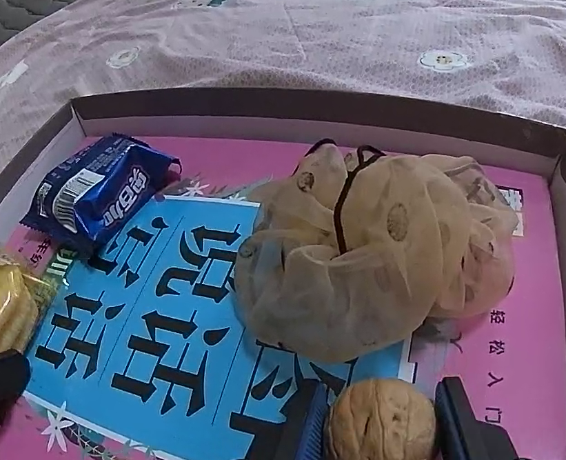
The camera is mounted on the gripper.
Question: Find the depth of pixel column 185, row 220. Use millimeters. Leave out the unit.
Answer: 195

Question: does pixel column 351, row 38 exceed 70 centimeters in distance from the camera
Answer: no

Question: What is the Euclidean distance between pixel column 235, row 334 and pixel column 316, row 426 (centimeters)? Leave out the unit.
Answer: 6.1

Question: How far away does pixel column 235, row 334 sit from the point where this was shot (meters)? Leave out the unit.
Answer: 0.150

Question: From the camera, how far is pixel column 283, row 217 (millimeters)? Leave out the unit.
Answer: 137

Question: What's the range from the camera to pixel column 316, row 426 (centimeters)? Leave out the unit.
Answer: 9.5

